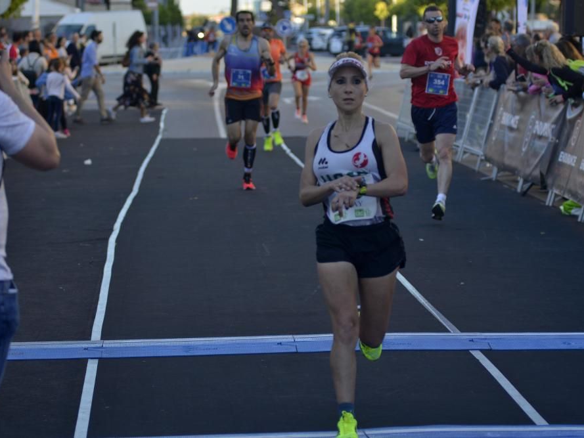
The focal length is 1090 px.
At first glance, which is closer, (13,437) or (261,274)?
(13,437)

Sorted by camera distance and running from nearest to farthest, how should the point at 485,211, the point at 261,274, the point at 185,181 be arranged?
the point at 261,274 < the point at 485,211 < the point at 185,181

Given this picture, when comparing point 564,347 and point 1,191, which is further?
point 564,347

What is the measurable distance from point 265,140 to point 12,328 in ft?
49.0

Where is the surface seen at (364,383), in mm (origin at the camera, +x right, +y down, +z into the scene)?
(406, 927, 6118)

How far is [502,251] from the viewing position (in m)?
9.97

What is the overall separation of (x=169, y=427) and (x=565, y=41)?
10.3 metres

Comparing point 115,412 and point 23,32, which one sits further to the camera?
point 23,32

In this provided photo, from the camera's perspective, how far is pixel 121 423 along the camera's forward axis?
549 centimetres

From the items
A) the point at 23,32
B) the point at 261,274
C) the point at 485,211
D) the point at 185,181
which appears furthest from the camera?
the point at 23,32

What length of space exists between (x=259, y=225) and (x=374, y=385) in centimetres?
533

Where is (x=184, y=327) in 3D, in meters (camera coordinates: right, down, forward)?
(-0.72, 0.73, 7.29)

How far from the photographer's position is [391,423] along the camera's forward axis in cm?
544

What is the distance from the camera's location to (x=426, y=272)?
9.06 meters

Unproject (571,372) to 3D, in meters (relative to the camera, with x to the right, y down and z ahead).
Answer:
(1.61, 0.88, 6.29)

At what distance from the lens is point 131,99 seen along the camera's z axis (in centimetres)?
2557

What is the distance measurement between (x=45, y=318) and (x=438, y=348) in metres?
2.78

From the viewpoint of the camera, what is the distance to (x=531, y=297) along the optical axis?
814 cm

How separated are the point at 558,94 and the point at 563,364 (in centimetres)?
678

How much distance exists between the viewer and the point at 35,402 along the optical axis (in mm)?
5807

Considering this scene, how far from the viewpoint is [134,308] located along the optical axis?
7842 mm

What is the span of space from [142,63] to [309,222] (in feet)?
49.4

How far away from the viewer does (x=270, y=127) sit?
19.3 metres
